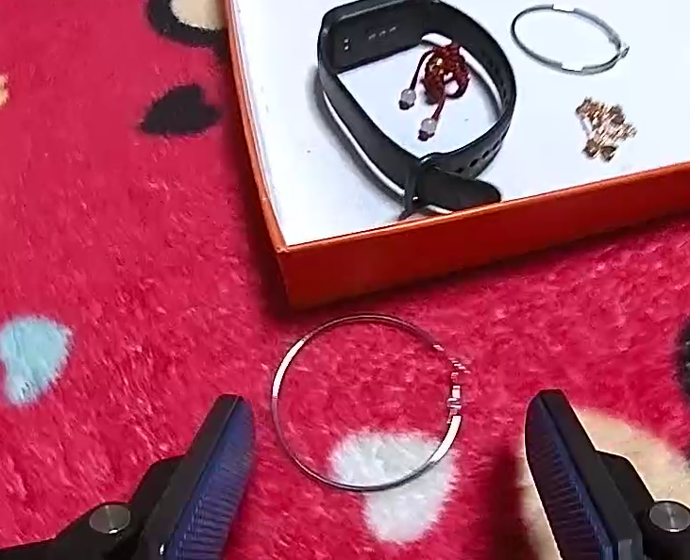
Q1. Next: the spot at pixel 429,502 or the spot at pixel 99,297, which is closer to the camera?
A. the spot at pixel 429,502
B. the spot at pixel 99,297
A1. A. the spot at pixel 429,502

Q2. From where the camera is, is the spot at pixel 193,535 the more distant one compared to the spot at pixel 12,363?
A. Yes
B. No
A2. B. No

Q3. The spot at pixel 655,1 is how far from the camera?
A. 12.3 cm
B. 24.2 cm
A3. B. 24.2 cm

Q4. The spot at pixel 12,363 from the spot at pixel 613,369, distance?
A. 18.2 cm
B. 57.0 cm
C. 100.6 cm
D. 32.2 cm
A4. A. 18.2 cm

